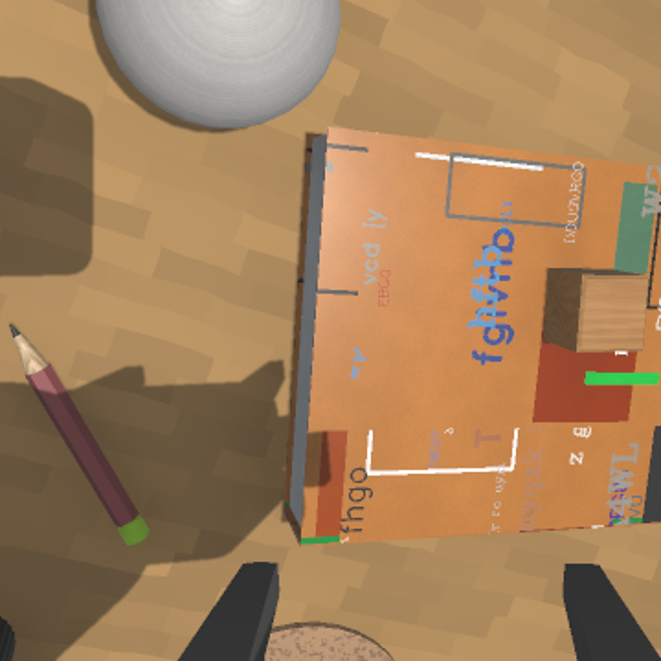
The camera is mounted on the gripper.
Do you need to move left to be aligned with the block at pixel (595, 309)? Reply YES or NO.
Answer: NO
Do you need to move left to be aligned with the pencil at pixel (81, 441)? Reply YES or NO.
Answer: YES
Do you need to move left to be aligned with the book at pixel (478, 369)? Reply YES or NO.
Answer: NO
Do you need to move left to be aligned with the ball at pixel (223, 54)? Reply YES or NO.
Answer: YES
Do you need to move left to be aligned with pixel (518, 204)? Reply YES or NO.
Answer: NO
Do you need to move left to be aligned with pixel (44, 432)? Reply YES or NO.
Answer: YES
